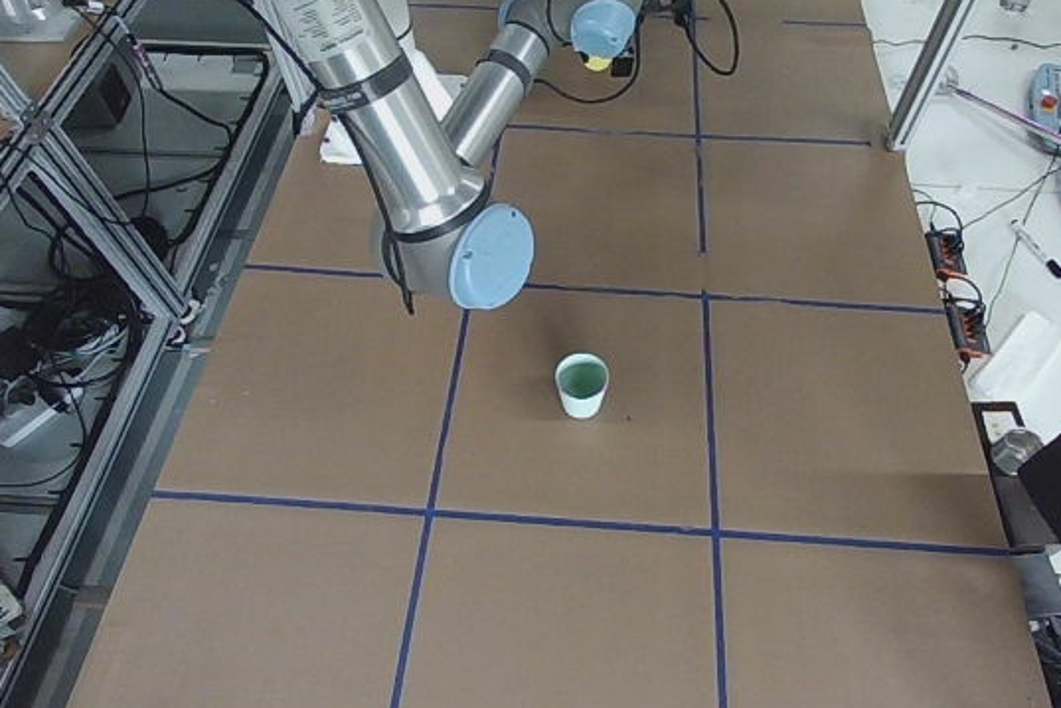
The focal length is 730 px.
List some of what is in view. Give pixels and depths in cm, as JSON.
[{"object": "orange black connector strip", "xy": [969, 321], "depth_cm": 128.4}, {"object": "white folded paper towel", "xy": [1034, 347], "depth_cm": 128.1}]
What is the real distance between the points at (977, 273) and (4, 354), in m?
2.386
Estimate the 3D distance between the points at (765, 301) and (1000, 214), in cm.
62.5
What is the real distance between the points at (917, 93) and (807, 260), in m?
0.373
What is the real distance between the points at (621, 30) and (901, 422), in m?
0.704
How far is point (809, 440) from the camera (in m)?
1.086
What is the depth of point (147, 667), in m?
0.911
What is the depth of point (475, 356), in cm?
116.4
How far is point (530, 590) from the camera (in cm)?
96.0
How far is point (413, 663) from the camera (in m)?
0.912
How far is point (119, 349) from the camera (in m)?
2.038
